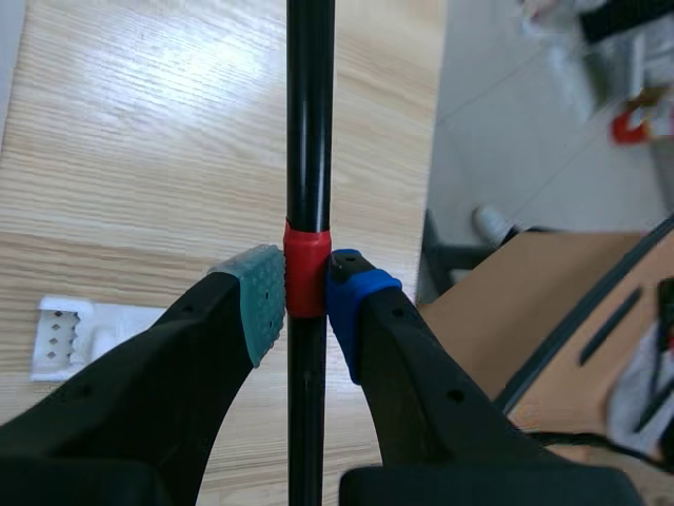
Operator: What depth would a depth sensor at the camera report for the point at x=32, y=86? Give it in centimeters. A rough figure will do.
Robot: 24
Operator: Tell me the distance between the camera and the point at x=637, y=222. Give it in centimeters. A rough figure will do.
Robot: 223
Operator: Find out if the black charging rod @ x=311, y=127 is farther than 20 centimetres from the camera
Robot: nope
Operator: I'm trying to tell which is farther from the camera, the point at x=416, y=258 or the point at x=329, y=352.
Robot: point at x=416, y=258
